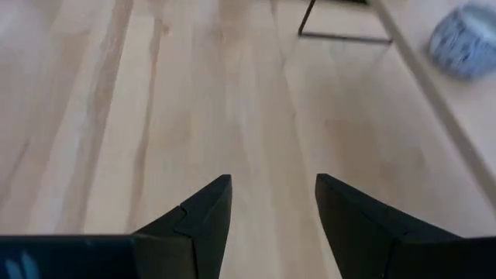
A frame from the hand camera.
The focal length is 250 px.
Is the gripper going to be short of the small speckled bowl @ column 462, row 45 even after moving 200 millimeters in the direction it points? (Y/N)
N
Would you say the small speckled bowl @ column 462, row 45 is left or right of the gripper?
Right
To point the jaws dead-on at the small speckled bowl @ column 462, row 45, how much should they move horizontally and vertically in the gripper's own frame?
Right: 157 millimeters; up: 58 millimeters
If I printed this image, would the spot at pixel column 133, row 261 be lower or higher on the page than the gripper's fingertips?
Lower
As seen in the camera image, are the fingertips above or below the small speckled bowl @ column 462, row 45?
Below
